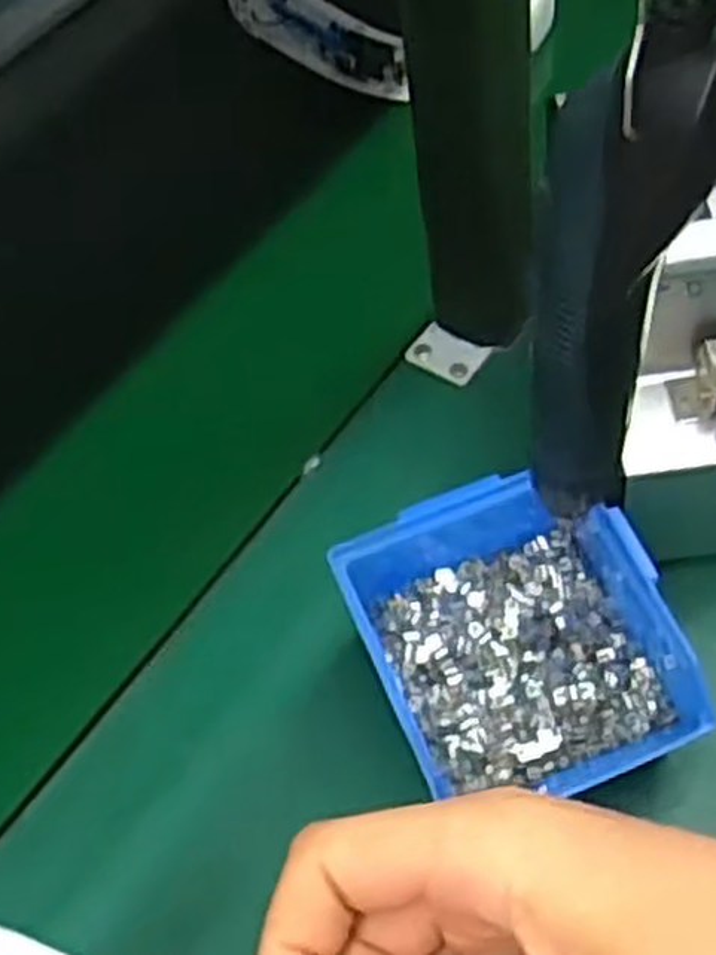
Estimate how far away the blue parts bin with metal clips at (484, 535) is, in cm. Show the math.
Edges: (462, 485), (599, 786)
True span ≈ 14.3 cm
Apparent span = sqrt((599 - 462)^2 + (786 - 485)^2) = 331 px
Focal length ≈ 1140 px
Distance = focal length * true span / apparent span = 1140 * 14.3 / 331 = 49.3 cm
